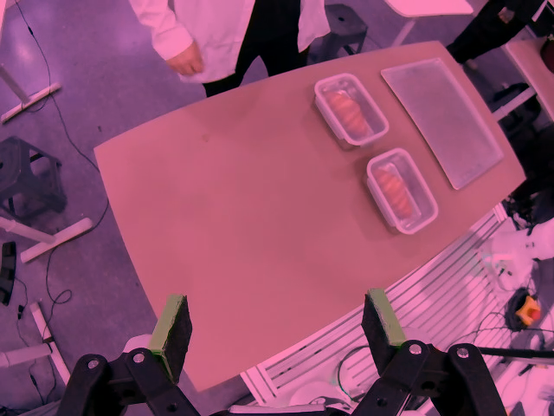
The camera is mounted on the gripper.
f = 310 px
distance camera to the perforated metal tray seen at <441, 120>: 32.8 inches
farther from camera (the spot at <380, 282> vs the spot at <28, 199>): the spot at <28, 199>
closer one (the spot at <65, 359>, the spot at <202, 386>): the spot at <202, 386>
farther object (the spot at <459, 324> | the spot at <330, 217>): the spot at <459, 324>
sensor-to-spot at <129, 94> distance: 64.9 inches
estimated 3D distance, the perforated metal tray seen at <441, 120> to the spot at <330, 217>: 19.6 inches
